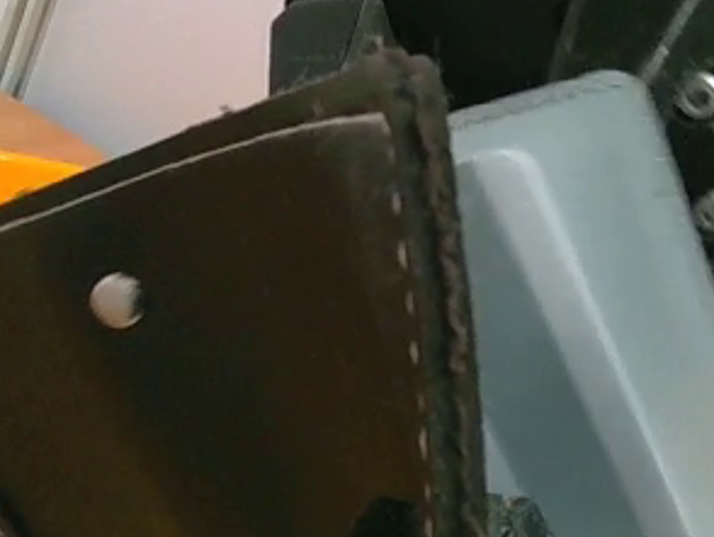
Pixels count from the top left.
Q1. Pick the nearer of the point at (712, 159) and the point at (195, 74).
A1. The point at (712, 159).

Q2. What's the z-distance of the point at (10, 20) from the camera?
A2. 92.5 centimeters.

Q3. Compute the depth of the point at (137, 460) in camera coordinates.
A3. 10.3 centimeters.

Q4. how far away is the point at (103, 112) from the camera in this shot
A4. 92.8 centimeters.

